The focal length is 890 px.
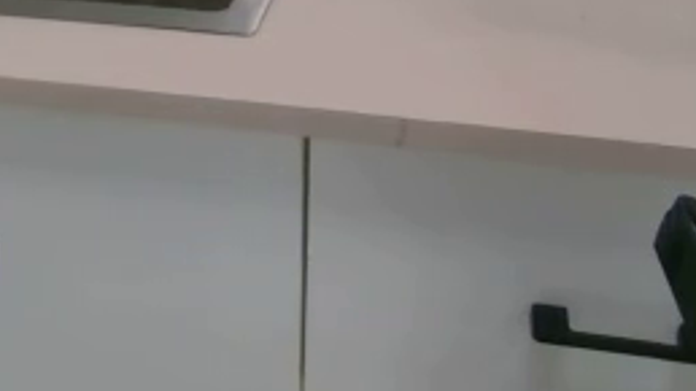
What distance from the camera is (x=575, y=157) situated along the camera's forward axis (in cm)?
44.5

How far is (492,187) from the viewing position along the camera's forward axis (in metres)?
0.482

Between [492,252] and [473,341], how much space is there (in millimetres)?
72

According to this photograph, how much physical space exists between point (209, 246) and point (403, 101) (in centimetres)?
15.7

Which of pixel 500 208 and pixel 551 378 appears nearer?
pixel 500 208

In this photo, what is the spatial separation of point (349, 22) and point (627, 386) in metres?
0.282

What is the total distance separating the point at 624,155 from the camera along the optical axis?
1.448ft

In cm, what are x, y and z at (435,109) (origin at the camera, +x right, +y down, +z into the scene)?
(4.2, -4.2, 45.3)

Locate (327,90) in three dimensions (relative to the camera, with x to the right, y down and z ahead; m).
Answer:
(-0.012, -0.053, 0.464)

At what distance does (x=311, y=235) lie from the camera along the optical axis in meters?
0.518

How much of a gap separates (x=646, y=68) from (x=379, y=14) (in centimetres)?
15.3

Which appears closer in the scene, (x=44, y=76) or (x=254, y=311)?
(x=44, y=76)

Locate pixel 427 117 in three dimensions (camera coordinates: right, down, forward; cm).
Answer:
(3.7, -3.8, 44.7)

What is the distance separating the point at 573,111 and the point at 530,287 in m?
0.114

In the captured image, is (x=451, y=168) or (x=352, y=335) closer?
(x=451, y=168)

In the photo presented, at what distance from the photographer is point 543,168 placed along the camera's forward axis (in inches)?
18.56

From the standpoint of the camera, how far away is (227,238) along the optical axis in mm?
527

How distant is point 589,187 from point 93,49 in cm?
27.9

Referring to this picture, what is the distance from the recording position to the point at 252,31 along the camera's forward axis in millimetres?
514

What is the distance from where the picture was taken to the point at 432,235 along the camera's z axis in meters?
0.507

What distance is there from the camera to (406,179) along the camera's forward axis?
485mm
